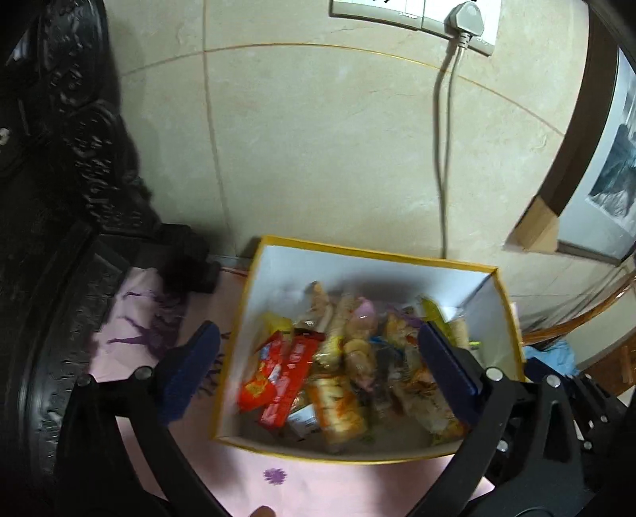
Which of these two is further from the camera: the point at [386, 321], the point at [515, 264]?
point at [515, 264]
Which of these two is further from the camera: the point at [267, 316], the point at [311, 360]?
point at [267, 316]
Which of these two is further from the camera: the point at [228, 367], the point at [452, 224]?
point at [452, 224]
